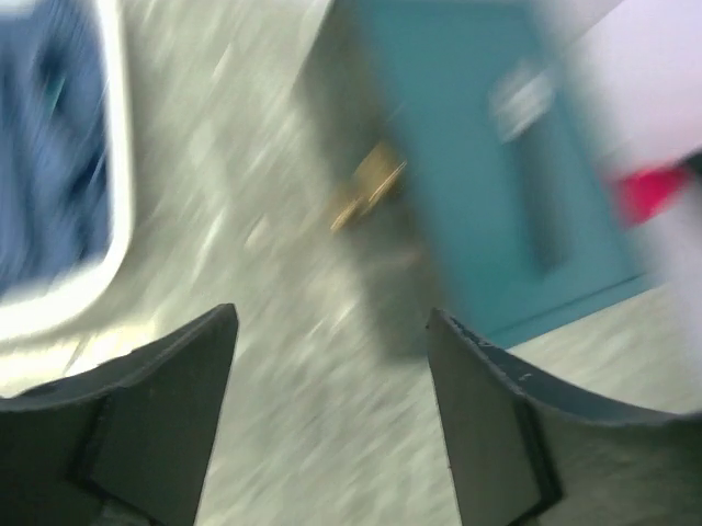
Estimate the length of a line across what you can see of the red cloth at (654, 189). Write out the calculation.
Actual size ≈ 5.6 cm
Edges: (644, 170), (664, 208)
Apparent size = √((664 - 644)² + (208 - 170)²) = 43 px
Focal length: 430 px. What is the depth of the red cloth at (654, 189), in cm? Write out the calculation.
Depth = focal length · actual size / apparent size = 430 · 5.6 / 43 = 56.0 cm
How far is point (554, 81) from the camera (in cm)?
42.2
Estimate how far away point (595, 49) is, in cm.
72.5
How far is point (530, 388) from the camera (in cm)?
8.0
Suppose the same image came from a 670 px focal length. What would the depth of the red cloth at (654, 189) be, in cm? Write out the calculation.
Depth = focal length · actual size / apparent size = 670 · 5.6 / 43 = 87.3 cm
